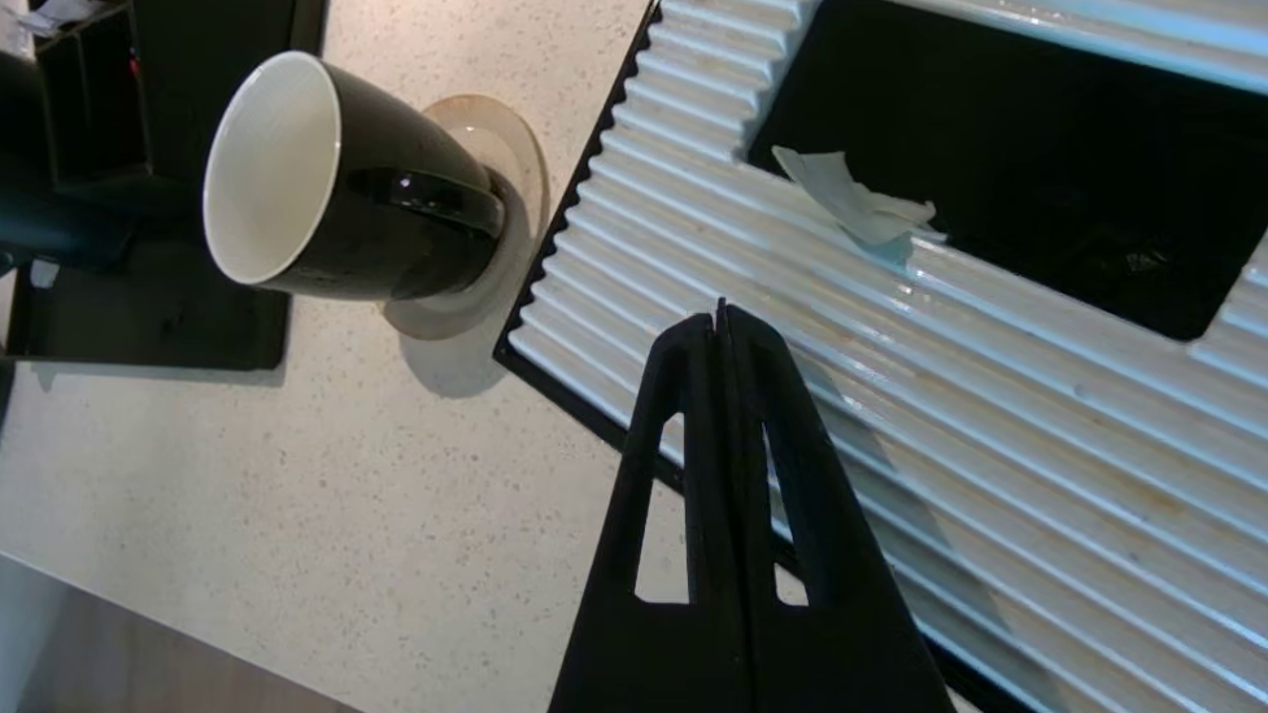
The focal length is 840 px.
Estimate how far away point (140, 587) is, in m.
0.54
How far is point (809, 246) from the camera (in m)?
0.13
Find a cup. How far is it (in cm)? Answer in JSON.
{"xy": [353, 213], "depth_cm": 30.3}
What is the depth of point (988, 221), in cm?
11.3
